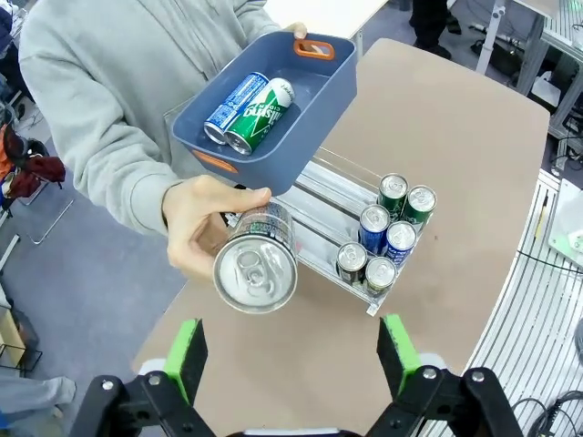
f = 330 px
(1) closer one? the dispenser at (319, 195) / the blue-and-white can at (236, 106)
Solution: the blue-and-white can
(2) closer one? the green can at (260, 116) / the point at (311, 361)
Solution: the green can at (260, 116)
(3) closer one? the point at (400, 199) / the point at (31, 296)
Solution: the point at (400, 199)
(4) closer one? the point at (182, 129) / the point at (318, 25)
Solution: the point at (182, 129)
(5) closer one? the point at (375, 260) / the point at (316, 120)
Solution: the point at (316, 120)
(6) Please compute the straight-line distance between the dispenser at (319, 195) and the green can at (260, 116).
Solution: about 29.5 centimeters
